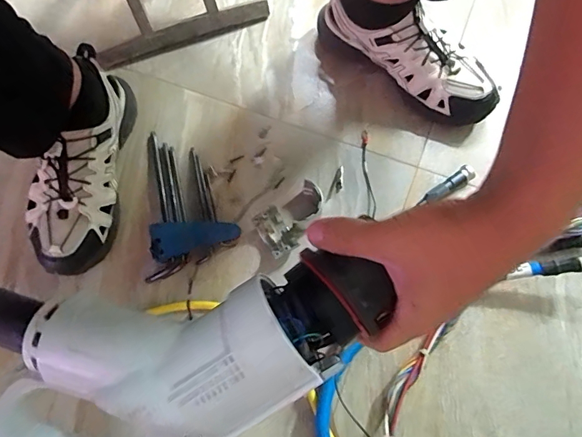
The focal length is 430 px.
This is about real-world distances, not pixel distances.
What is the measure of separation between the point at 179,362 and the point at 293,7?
0.60 metres

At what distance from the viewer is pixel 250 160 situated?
595mm

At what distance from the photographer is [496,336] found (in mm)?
517

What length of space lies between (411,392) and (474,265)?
318mm

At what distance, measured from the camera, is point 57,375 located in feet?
0.94

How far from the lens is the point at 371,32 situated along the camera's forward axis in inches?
21.57

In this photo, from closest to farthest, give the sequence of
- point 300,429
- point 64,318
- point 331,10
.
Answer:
point 64,318 < point 300,429 < point 331,10

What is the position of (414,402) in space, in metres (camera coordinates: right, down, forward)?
(0.141, 0.209, 0.493)

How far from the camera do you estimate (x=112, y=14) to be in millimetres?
712

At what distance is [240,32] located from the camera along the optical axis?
0.68 metres

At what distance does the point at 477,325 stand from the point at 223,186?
363 mm

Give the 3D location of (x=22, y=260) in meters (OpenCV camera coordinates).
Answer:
(-0.346, 0.054, 0.561)

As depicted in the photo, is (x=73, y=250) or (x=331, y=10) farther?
(x=331, y=10)

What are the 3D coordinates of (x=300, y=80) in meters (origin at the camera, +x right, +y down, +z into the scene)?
(0.014, -0.207, 0.648)

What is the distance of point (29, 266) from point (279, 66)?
444mm

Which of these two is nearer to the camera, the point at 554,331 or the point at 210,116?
the point at 554,331

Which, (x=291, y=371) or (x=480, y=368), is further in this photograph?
(x=480, y=368)

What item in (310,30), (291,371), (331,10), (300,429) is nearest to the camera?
(291,371)

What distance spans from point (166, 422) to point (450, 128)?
515 millimetres

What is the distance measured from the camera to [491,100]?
1.854ft

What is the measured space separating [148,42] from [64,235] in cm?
33.2

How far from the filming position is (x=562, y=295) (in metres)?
0.53

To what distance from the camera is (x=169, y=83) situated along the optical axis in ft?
2.09
